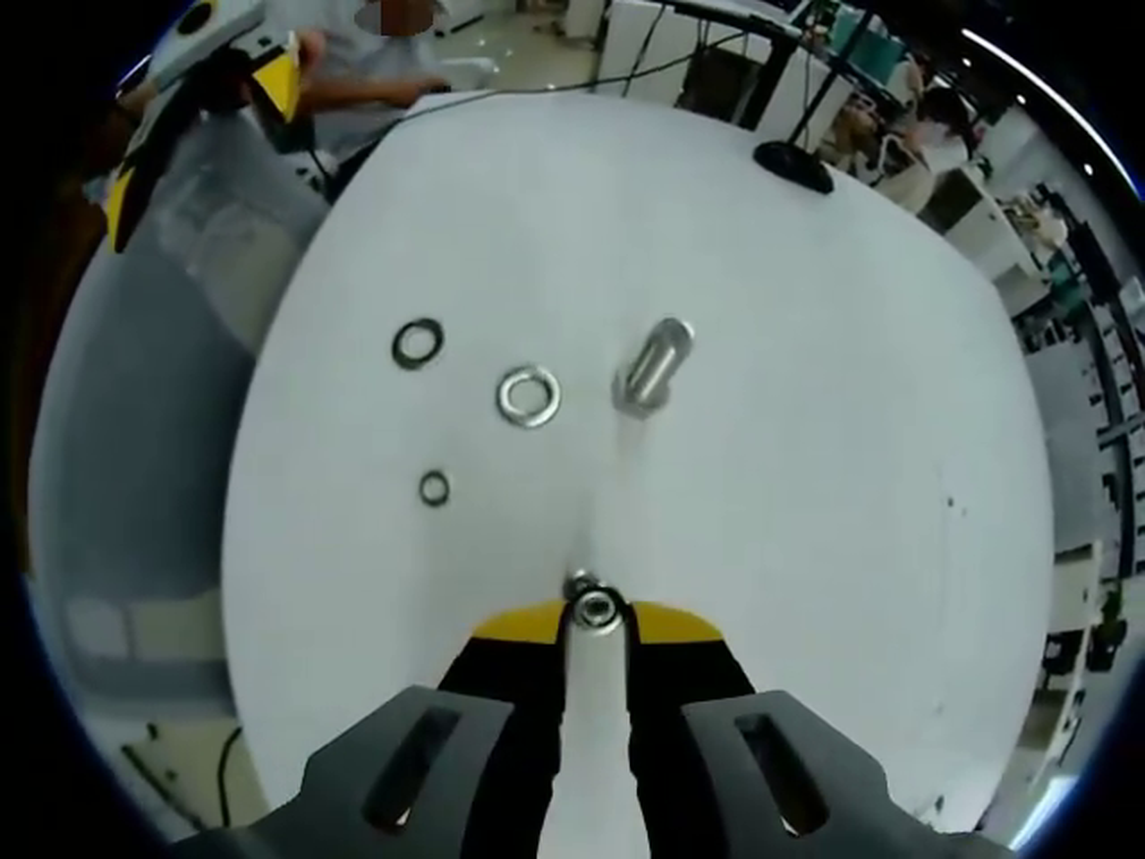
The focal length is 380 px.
1. gripper aperture needed for the silver washer near column 523, row 419? Tell me briefly.
1.3 inches or so.
2. How far is the silver washer near column 523, row 419 from where the picture was taken? Tell me briefly.
Roughly 7.9 inches.
